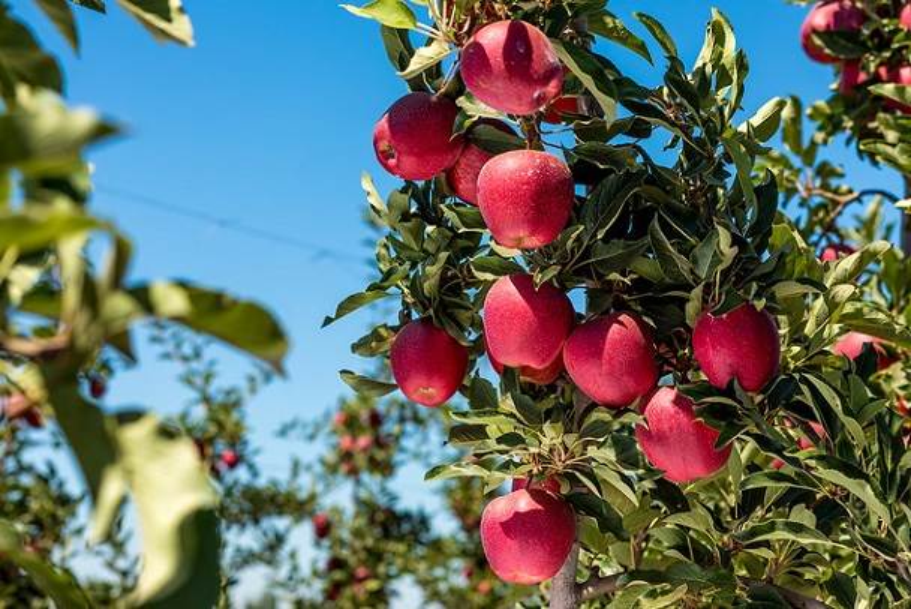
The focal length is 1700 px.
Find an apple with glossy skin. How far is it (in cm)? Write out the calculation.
Location: (511, 68)
Edges: (465, 45), (561, 90)
Apparent span = √((561 − 465)² + (90 − 45)²) = 106 px
Actual span ≈ 8.2 cm
Depth = focal length × actual span ÷ apparent span = 1700 × 8.2 ÷ 106 = 131.5 cm
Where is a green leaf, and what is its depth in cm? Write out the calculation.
Location: (216, 317)
Edges: (135, 287), (286, 344)
Apparent span = √((286 − 135)² + (344 − 287)²) = 161 px
Actual span ≈ 7.1 cm
Depth = focal length × actual span ÷ apparent span = 1700 × 7.1 ÷ 161 = 75.0 cm
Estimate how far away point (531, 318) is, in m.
1.348
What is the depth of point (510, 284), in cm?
137.1
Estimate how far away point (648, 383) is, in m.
1.362
